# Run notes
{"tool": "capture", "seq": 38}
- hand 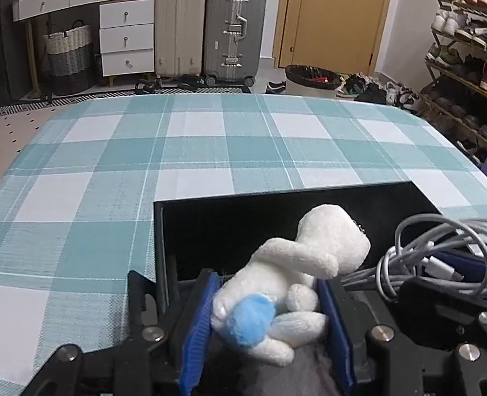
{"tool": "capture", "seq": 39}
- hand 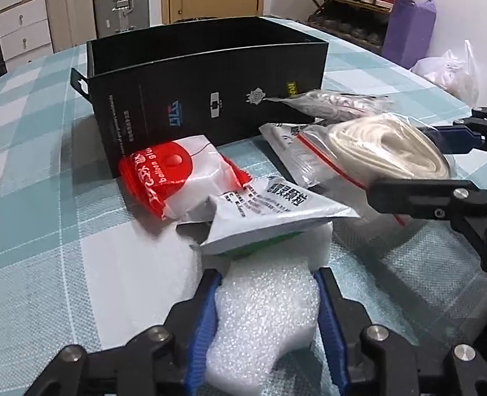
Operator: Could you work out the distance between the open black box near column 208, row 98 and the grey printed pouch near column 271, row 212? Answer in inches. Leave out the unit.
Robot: 4.3
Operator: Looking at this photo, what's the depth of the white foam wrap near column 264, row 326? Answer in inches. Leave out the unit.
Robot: 3.8
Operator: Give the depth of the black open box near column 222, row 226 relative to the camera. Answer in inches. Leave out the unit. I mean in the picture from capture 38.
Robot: 6.7
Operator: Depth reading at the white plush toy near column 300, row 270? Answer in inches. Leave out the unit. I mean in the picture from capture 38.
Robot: 4.3
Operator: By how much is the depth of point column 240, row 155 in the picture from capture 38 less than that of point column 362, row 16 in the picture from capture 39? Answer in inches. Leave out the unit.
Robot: 43.0
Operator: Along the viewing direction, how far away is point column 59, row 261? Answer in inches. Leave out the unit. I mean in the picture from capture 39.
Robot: 5.6
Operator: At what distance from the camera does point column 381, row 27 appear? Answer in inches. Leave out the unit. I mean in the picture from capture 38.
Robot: 80.5
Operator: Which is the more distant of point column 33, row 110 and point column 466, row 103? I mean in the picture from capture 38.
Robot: point column 33, row 110
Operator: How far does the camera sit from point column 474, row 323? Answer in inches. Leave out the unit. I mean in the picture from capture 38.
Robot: 3.4
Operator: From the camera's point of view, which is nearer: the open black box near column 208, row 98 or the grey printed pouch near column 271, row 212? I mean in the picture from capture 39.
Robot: grey printed pouch
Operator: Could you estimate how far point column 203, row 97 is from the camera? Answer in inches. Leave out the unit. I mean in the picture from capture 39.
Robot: 7.4
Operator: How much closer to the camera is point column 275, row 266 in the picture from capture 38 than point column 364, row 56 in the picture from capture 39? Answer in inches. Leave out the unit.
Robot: 12.7
